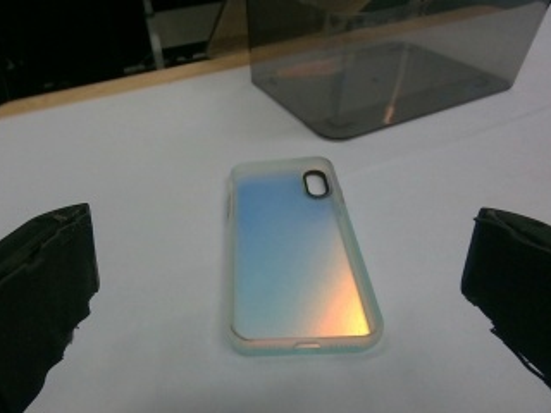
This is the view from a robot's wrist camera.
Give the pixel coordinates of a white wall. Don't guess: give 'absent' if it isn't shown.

absent

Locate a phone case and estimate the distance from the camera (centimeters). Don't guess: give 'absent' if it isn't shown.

[298, 255], 22.1 centimeters

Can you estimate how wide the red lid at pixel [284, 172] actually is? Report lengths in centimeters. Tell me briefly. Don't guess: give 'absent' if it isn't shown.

absent

